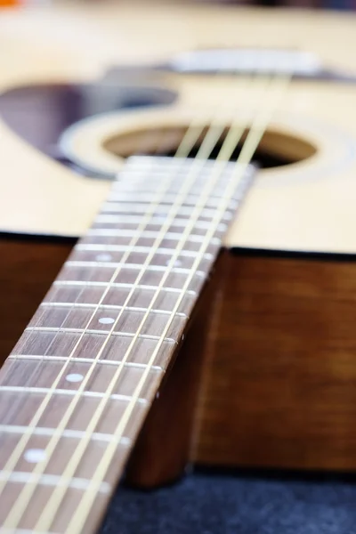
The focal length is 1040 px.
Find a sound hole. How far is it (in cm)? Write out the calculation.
Location: (173, 137)
Edges: (105, 141), (315, 151)
Span in the image = sqrt((315 - 105)^2 + (151 - 141)^2) = 210 px
True span ≈ 10.6 cm
Distance from the camera = focal length * true span / span in the image = 1040 * 10.6 / 210 = 52.5 cm
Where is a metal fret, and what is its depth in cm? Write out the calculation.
Location: (85, 360)
Edges: (9, 356), (162, 367)
Span in the image = sqrt((162 - 9)^2 + (367 - 356)^2) = 153 px
True span ≈ 4.6 cm
Distance from the camera = focal length * true span / span in the image = 1040 * 4.6 / 153 = 31.3 cm
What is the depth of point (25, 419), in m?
0.29
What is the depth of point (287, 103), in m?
0.56
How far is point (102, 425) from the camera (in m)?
0.29
